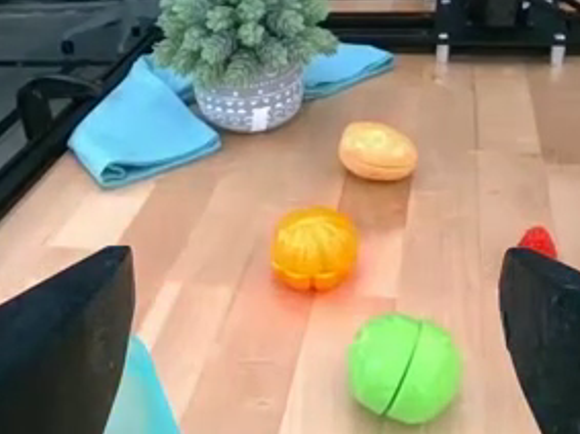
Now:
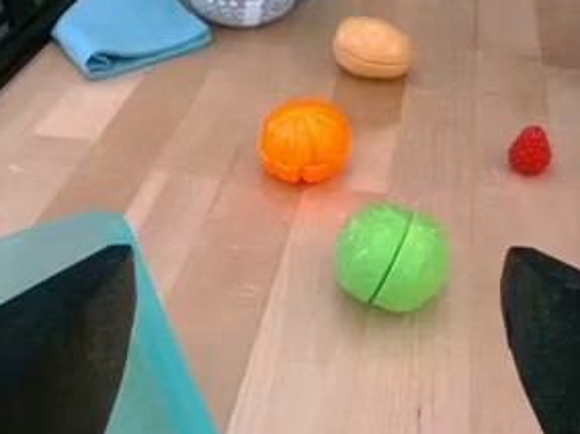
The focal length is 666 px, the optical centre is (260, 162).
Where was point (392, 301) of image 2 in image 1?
[407, 413]
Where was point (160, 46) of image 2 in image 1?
[172, 154]
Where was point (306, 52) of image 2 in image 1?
[313, 156]
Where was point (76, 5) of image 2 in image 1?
[91, 116]
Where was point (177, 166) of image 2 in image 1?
[190, 276]
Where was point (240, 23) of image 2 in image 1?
[248, 129]
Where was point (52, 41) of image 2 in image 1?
[68, 152]
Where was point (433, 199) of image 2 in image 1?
[443, 303]
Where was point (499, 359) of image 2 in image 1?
out of view
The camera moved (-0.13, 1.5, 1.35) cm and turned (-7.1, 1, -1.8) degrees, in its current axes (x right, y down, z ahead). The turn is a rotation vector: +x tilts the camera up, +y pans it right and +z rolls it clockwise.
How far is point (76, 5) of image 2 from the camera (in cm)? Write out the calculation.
Match in image 1: (91, 116)
Lens distortion: small
Corrected for the turn = (91, 116) rotated by (7.1, -1, 1.8) degrees = (78, 26)
Disparity in y = 26 - 5 = 21 px
Pixels from centre = 26 - 162 = -136 px
Depth = (focal length · move down - pixels from centre · move ahead) / disparity = (666 · 1.5 - (-136) · 1.35) / 21 = (999 - (-183.6)) / 21 = 1182.6 / 21 = 56.3 cm
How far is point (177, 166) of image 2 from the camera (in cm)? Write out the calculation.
Match in image 1: (190, 276)
Lens distortion: small
Corrected for the turn = (190, 276) rotated by (7.1, -1, 1.8) degrees = (177, 190)
Disparity in y = 190 - 166 = 24 px
Pixels from centre = 190 - 162 = 28 px
Depth = (focal length · move down - pixels from centre · move ahead) / disparity = (666 · 1.5 - 28 · 1.35) / 24 = (999 - 37.8) / 24 = 961.2 / 24 = 40.1 cm
